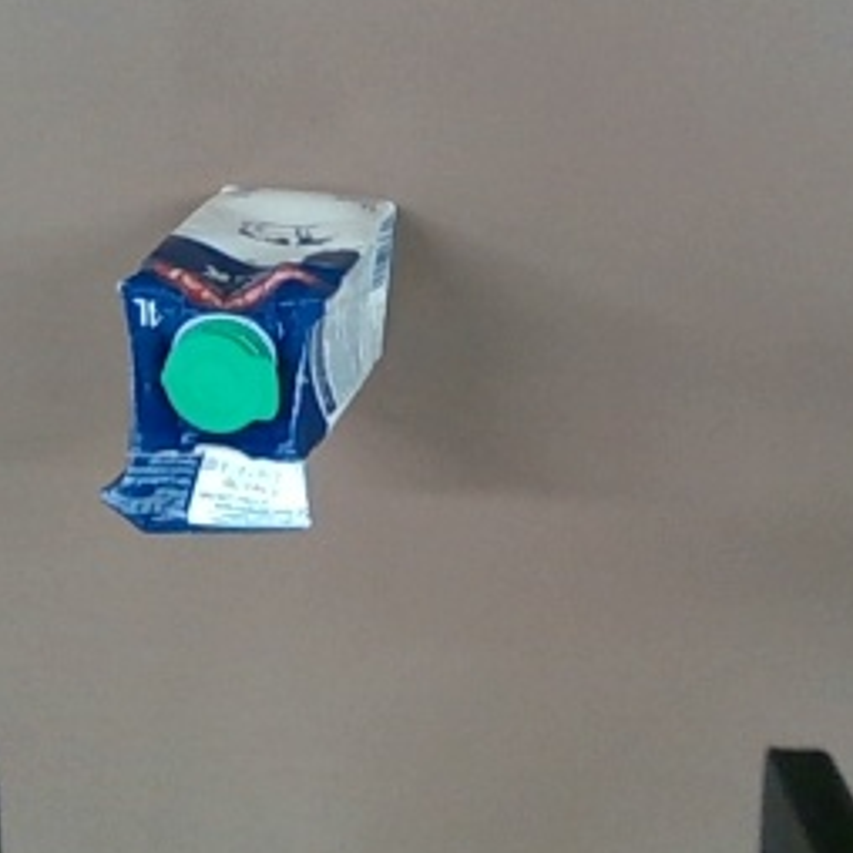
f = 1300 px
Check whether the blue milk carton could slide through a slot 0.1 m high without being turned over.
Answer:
no
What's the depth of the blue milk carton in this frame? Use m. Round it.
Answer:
0.37
